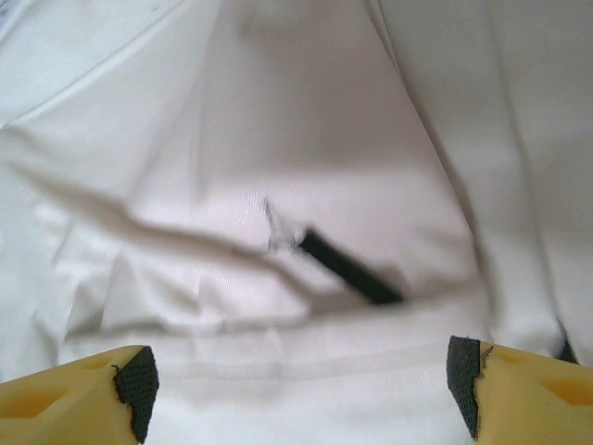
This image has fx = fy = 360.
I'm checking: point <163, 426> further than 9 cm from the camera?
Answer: Yes.
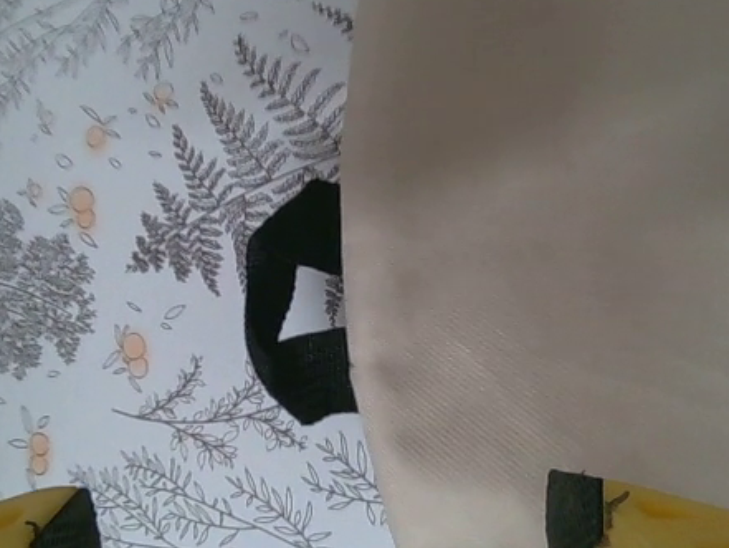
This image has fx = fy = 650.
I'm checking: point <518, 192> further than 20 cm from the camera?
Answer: No.
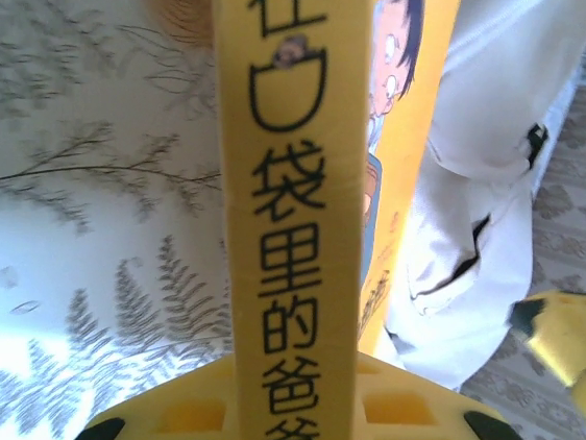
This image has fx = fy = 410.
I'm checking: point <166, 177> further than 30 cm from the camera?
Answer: No.
